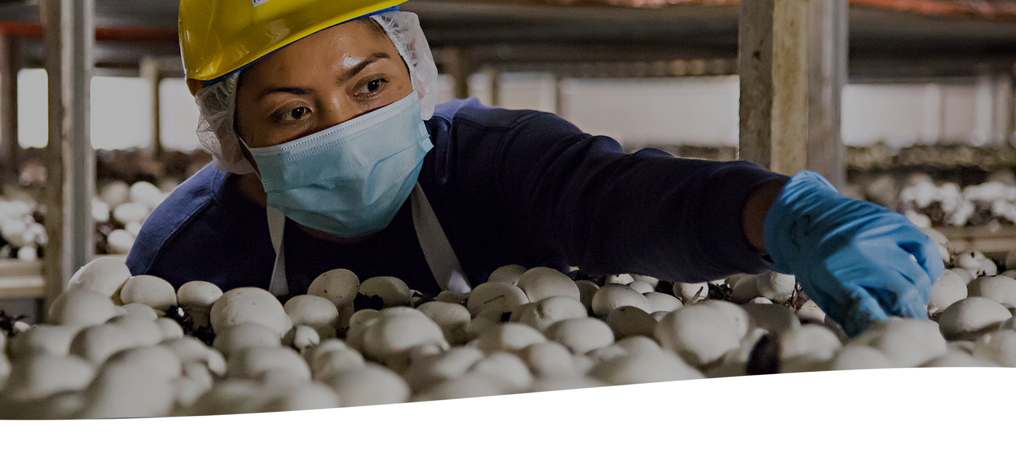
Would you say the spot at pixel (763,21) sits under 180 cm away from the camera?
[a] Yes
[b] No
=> [a]
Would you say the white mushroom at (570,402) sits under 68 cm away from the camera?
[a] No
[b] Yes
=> [b]
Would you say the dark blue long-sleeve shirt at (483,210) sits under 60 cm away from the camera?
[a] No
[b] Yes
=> [a]
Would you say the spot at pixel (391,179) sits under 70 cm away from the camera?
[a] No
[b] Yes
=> [a]
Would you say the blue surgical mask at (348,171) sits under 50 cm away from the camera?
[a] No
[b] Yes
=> [a]
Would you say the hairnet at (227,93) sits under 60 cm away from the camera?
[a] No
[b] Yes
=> [a]
